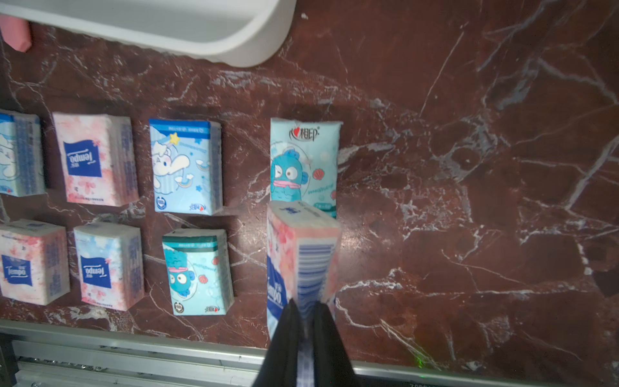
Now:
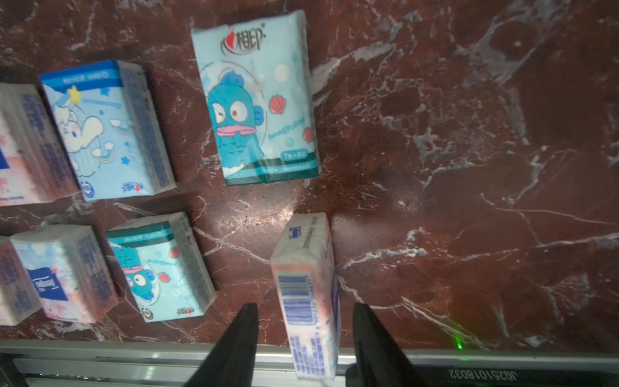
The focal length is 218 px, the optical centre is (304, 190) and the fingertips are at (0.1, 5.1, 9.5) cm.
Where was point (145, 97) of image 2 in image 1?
[218, 145]
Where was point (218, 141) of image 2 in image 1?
[273, 188]
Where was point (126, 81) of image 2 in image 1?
[211, 135]
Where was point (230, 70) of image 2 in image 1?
[292, 148]
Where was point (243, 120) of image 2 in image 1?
[293, 179]
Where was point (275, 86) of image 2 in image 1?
[319, 163]
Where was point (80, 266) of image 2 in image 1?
[126, 261]
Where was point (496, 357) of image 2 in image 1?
[445, 376]
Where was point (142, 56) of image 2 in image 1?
[220, 116]
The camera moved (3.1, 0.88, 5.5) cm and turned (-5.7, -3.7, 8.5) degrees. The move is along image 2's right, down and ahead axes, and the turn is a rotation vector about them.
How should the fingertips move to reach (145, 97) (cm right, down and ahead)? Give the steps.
Match in image 1: (218, 145)
Lens distortion: small
Corrected for the turn = (218, 145) rotated by (5.7, 3.7, -8.5) degrees = (225, 136)
Disparity in x = 225 − 145 = 80 px
Pixels from centre = 225 − 304 = -79 px
Depth = (focal length × move right − pixels from centre × move ahead) ÷ disparity = (218 × 3.1 − (-79) × 5.5) ÷ 80 = (675.8 − (-434.5)) ÷ 80 = 1110.3 ÷ 80 = 13.9 cm
Right of the camera ≈ -10.2 cm
Down from the camera ≈ -5.6 cm
From the fingertips = (right, down, depth) − fingertips = (-10.2, -5.6, 13.9) − (0.1, 5.1, 9.5) = (-10.3, -10.7, 4.4) cm
Between the fingers? no
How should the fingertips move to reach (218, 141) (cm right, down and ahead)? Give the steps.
Match in image 1: (273, 188)
Lens distortion: small
Corrected for the turn = (273, 188) rotated by (5.7, 3.7, -8.5) degrees = (286, 170)
Disparity in x = 286 − 218 = 68 px
Pixels from centre = 286 − 304 = -18 px
Depth = (focal length × move right − pixels from centre × move ahead) ÷ disparity = (218 × 3.1 − (-18) × 5.5) ÷ 68 = (675.8 − (-99)) ÷ 68 = 774.8 ÷ 68 = 11.4 cm
Right of the camera ≈ -4.5 cm
Down from the camera ≈ -2.4 cm
From the fingertips = (right, down, depth) − fingertips = (-4.5, -2.4, 11.4) − (0.1, 5.1, 9.5) = (-4.6, -7.5, 1.9) cm
Between the fingers? no
